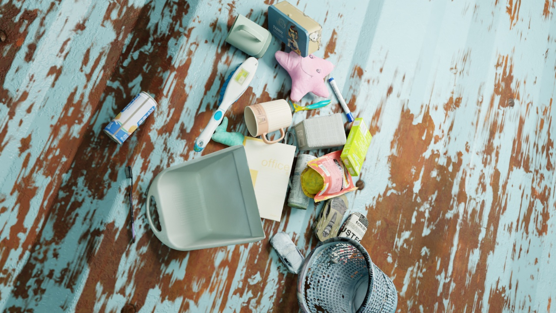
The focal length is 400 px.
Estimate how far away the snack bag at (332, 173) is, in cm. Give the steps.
Opposite edges: (302, 189), (349, 172)
Actual span ≈ 13.6 cm
Span in pixels = √((349 - 302)² + (189 - 172)²) = 50 px
Distance from the camera = focal length · actual span / span in pixels = 400 · 13.6 / 50 = 108.8 cm
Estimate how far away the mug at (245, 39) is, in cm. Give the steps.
Opposite edges: (231, 26), (267, 48)
Actual span ≈ 11.3 cm
Span in pixels = √((267 - 231)² + (48 - 26)²) = 42 px
Distance from the camera = focal length · actual span / span in pixels = 400 · 11.3 / 42 = 107.6 cm
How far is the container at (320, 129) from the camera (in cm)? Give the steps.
Opposite edges: (296, 137), (344, 129)
Actual span ≈ 13.6 cm
Span in pixels = √((344 - 296)² + (137 - 129)²) = 49 px
Distance from the camera = focal length · actual span / span in pixels = 400 · 13.6 / 49 = 111.0 cm
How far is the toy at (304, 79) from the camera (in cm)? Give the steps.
Opposite edges: (280, 64), (333, 64)
Actual span ≈ 15.2 cm
Span in pixels = 333 - 280 = 53 px
Distance from the camera = focal length · actual span / span in pixels = 400 · 15.2 / 53 = 114.7 cm
